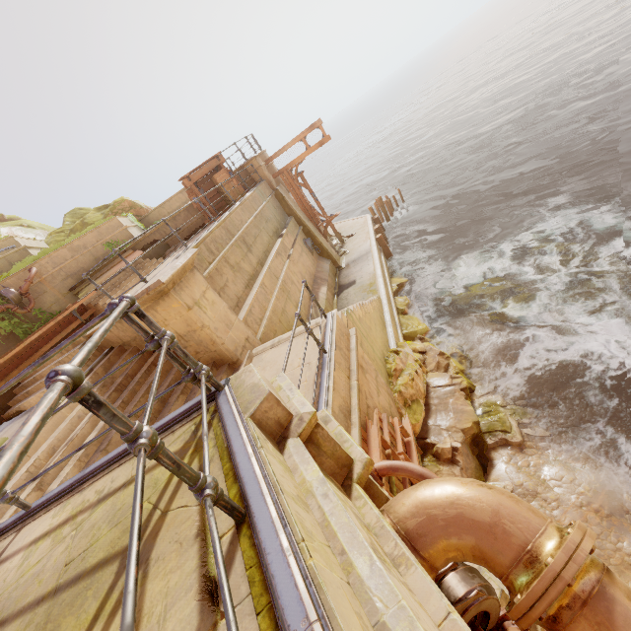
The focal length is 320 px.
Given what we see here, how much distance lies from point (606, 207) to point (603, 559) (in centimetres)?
1356

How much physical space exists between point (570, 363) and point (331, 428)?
8.69 meters

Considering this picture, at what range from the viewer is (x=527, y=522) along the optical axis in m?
2.00

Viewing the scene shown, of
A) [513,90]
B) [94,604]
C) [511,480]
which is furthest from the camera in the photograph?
[513,90]

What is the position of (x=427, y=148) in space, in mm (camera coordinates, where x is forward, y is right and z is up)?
(37000, 13123, 19598)

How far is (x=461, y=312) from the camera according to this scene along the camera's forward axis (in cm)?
1234

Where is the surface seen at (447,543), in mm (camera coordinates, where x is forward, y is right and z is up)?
(2102, 877, -1520)

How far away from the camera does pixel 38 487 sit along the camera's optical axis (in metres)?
4.73

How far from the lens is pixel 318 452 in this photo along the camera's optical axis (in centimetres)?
230

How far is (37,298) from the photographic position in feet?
37.7

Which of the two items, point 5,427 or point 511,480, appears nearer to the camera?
point 511,480

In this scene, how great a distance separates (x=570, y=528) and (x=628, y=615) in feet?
1.27

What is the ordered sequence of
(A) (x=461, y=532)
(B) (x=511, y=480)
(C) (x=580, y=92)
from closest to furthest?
(A) (x=461, y=532)
(B) (x=511, y=480)
(C) (x=580, y=92)

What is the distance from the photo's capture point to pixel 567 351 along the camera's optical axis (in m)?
8.77

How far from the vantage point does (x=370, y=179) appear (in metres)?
41.4

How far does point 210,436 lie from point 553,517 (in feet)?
23.4

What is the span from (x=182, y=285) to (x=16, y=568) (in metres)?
4.78

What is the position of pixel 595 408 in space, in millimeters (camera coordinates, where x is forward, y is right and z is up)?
(7410, 6588, -2188)

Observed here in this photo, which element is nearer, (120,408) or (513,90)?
(120,408)

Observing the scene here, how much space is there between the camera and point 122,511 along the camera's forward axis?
2066 mm

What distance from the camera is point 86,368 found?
7086 millimetres

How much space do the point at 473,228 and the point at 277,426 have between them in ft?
61.8
